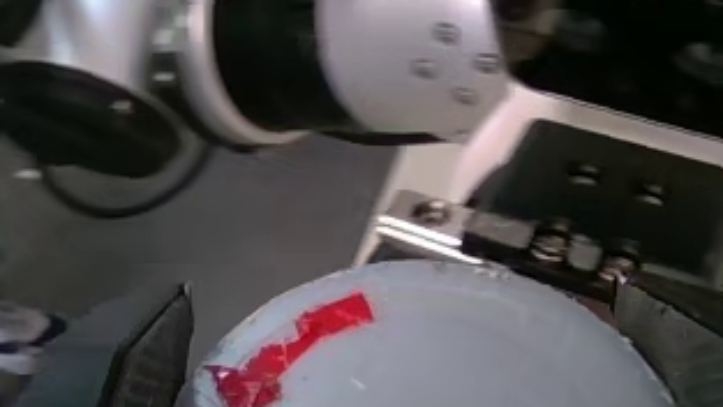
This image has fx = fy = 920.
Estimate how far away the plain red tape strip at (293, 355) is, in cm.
9.0
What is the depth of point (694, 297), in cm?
9.1
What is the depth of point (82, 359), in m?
0.08
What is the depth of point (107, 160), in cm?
28.4
